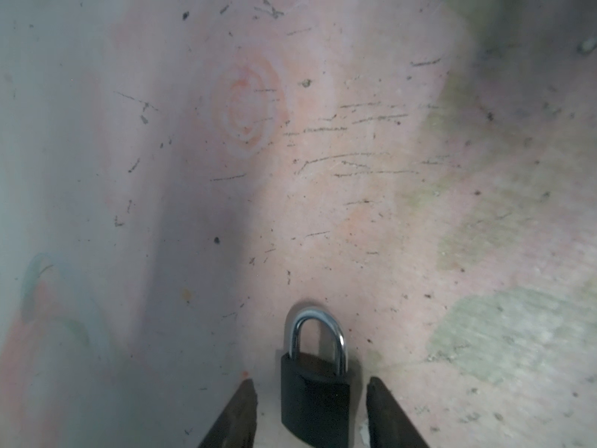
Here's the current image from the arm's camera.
How much space is there between your fingertips and the black padlock at column 315, row 391?
Answer: 0.5cm
